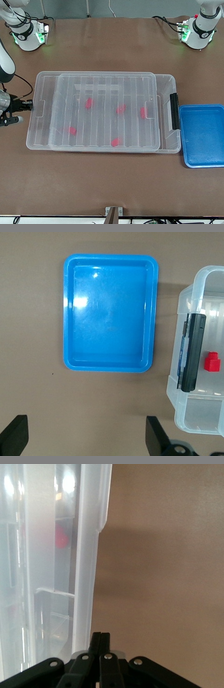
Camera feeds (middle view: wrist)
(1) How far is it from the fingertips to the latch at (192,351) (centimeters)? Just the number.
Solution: 35.7
